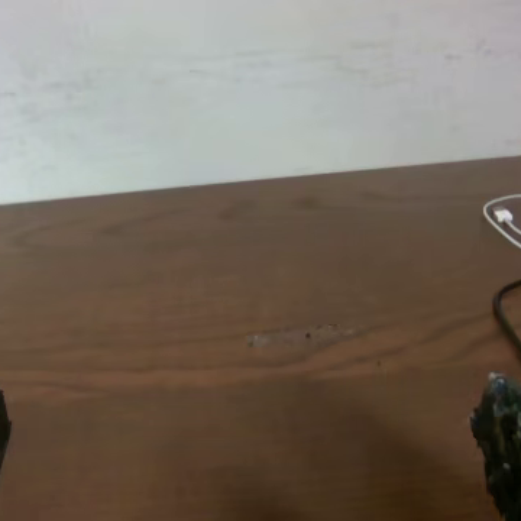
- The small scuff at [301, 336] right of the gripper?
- yes
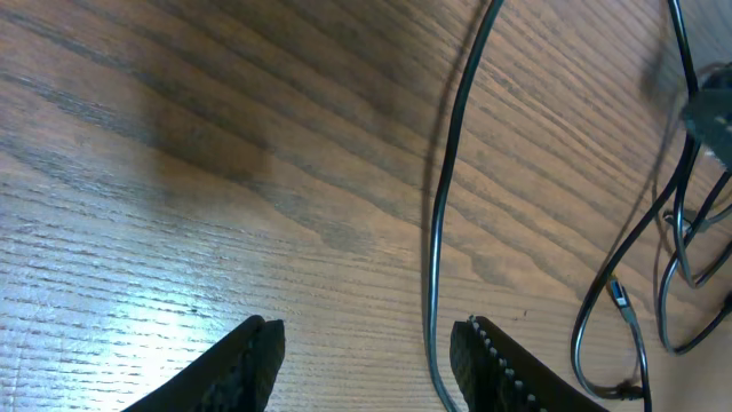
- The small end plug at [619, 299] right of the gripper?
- yes
